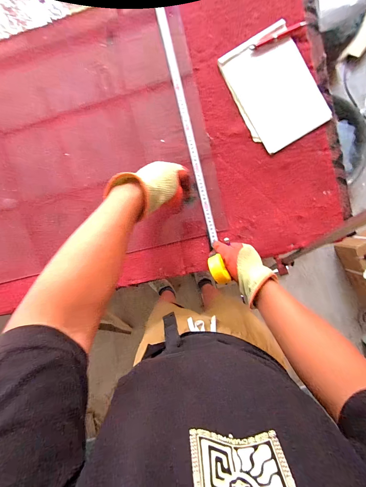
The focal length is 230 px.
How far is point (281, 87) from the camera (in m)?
0.54
